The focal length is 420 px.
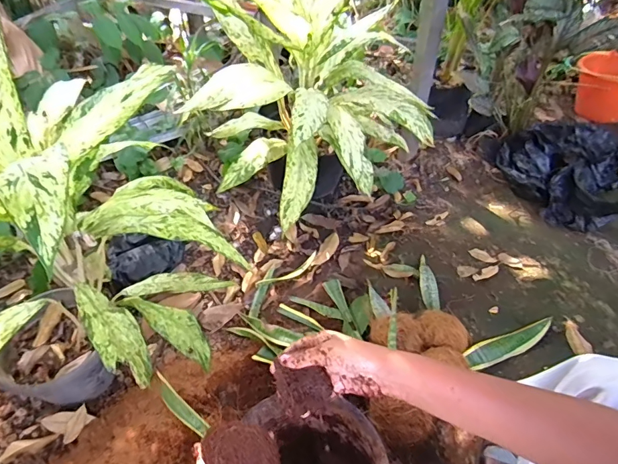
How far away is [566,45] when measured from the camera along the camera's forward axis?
3.945 feet

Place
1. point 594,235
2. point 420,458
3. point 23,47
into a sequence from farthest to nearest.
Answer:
point 23,47, point 594,235, point 420,458

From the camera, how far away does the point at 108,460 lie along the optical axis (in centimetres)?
77.7

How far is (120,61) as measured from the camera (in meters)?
1.479

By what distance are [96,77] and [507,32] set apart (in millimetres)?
1384

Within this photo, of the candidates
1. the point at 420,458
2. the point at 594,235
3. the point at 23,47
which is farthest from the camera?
the point at 23,47

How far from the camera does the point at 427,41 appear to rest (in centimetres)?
119.6

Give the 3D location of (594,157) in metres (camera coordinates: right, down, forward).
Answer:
(0.886, -0.231, 1.318)

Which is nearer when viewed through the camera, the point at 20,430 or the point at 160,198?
the point at 160,198

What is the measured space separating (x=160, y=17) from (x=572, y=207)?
211.5 cm

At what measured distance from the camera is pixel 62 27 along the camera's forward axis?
1395 mm

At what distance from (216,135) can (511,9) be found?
99.0 centimetres

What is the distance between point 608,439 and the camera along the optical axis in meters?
0.352

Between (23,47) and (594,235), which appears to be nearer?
(594,235)

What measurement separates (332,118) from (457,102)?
2.528 ft

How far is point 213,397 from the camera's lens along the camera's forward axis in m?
0.937

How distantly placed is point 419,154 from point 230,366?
0.959 m

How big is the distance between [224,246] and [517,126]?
1168 mm

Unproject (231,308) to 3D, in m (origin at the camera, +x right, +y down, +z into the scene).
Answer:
(-0.203, 0.200, 1.100)

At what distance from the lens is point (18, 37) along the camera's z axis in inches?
55.03

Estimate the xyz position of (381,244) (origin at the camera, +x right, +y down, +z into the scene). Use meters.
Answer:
(0.212, 0.037, 1.242)

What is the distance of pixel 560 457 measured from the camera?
371 mm

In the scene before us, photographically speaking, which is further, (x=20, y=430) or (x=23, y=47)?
(x=23, y=47)
